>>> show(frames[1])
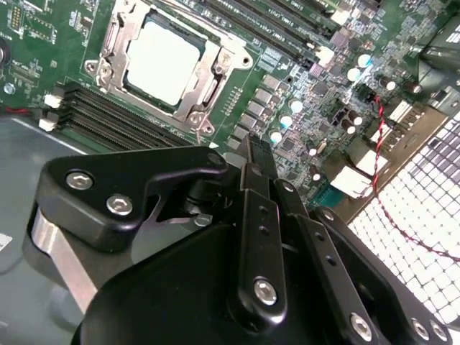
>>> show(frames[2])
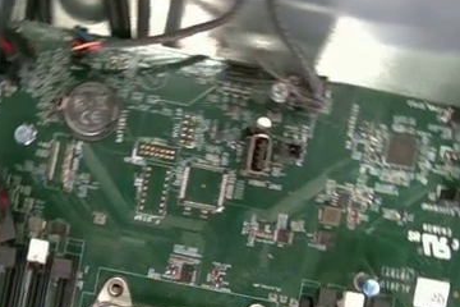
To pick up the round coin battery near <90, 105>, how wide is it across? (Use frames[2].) about 2 cm
